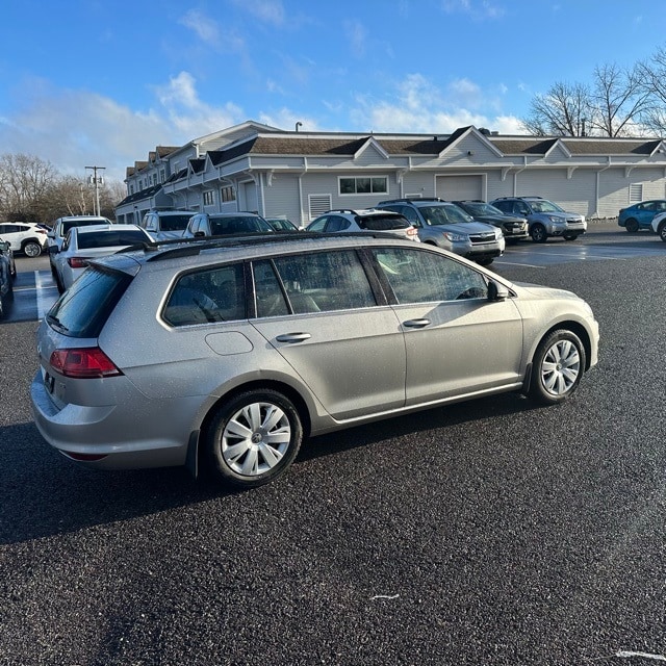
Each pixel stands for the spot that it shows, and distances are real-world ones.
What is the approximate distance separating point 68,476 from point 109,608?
5.46 feet

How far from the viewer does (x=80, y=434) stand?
3.50 metres

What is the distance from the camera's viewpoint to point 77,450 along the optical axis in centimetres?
354

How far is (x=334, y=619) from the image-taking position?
8.82 ft

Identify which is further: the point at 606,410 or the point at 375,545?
the point at 606,410

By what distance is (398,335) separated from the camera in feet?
14.1

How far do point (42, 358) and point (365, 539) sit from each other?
2.50m

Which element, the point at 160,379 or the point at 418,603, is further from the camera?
the point at 160,379

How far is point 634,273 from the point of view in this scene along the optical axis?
13.5 metres

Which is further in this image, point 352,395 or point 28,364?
point 28,364

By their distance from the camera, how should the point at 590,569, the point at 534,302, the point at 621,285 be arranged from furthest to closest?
the point at 621,285, the point at 534,302, the point at 590,569

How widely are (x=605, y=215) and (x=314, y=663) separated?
130ft

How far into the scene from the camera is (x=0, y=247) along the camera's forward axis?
14.4m

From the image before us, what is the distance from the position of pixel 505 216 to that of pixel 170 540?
70.0 ft

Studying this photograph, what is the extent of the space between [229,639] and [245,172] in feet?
90.6

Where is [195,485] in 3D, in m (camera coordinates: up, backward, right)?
(-1.05, -4.06, -0.95)

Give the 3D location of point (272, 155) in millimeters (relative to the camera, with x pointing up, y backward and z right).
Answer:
(8351, -27766, -2865)

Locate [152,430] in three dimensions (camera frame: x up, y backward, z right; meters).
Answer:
(-0.59, -3.58, -1.10)

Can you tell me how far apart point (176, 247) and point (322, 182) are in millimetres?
26604

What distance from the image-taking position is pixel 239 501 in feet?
12.6

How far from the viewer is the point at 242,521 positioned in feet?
11.7

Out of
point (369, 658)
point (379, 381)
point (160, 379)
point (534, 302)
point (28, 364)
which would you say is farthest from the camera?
point (28, 364)

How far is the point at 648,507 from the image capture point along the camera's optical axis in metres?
3.55
